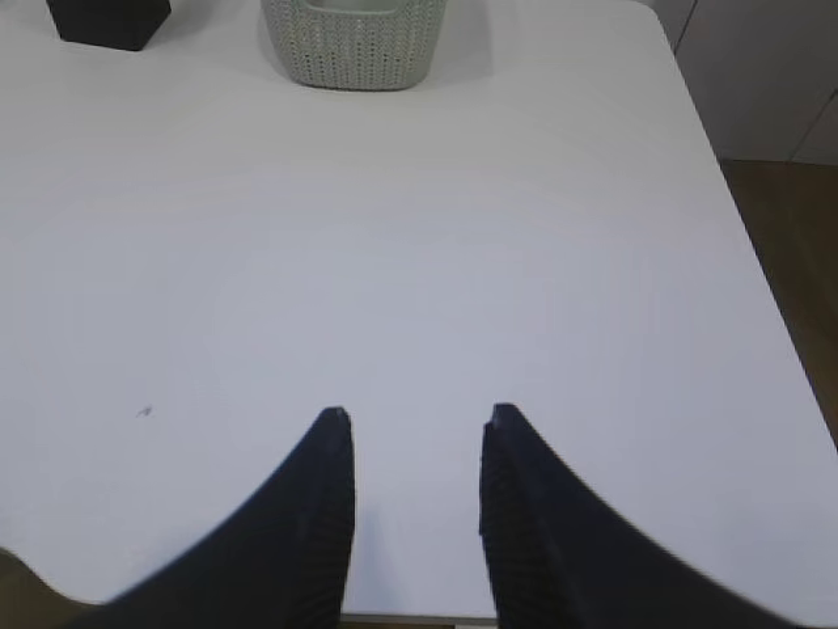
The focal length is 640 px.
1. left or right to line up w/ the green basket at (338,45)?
Left
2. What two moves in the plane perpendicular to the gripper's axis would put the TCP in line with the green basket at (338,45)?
Left: 2.0 in, up: 1.5 in
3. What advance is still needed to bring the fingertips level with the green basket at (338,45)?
17.2 in
